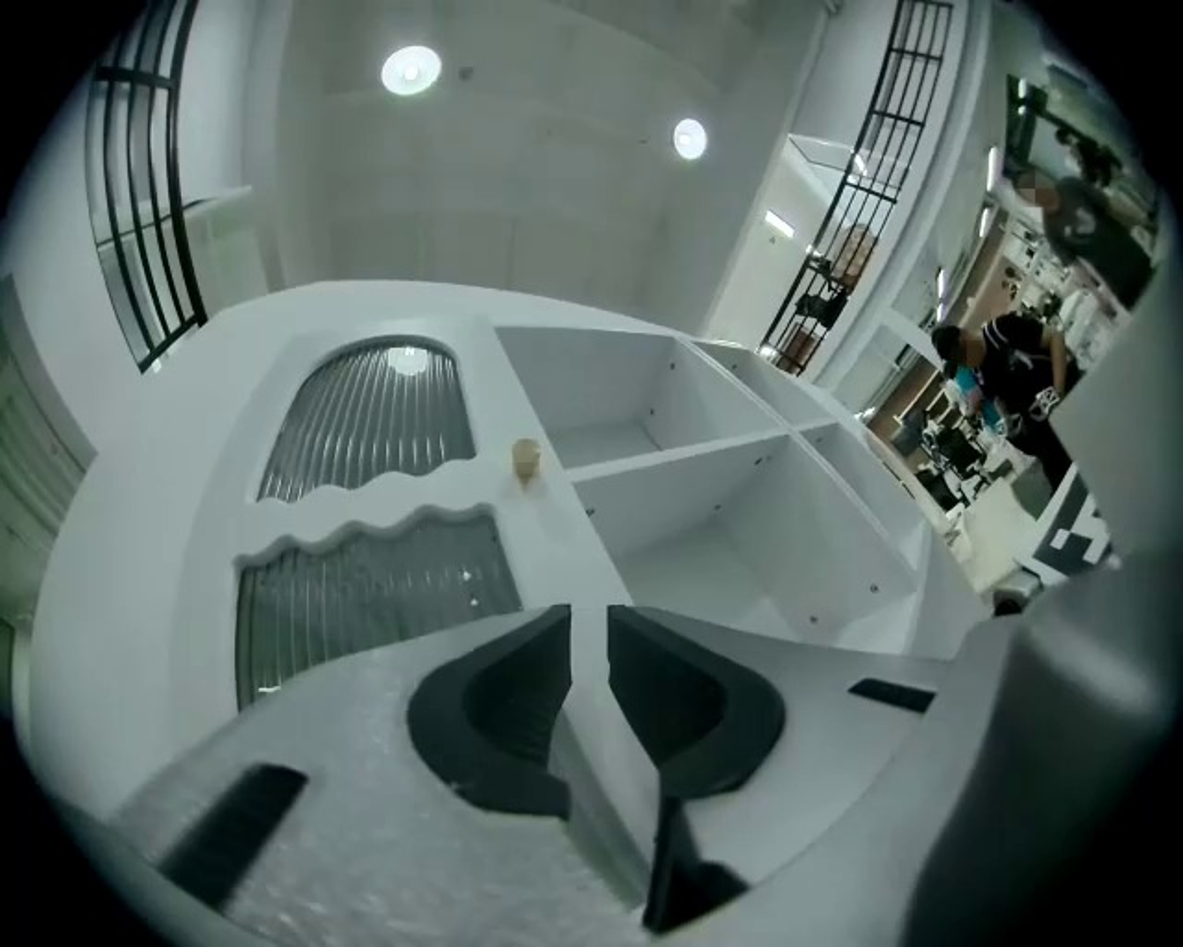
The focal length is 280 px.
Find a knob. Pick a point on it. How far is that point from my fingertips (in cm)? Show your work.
Where the fingertips would meet: pixel (612, 597), depth ≈ 11.0 cm
Knob: pixel (525, 455), depth ≈ 18.7 cm
Ahead = object depth − fingertip depth = 18.7 − 11.0 = 7.7 cm
Right of the fingertips ≈ -5.4 cm
Down from the fingertips ≈ -6.2 cm
Distance = √(ahead² + right² + down²) = √(7.7² + (-5.4)² + (-6.2)²) = 11.3 cm
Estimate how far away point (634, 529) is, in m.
0.380
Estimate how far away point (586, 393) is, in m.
0.576
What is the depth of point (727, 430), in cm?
49.5
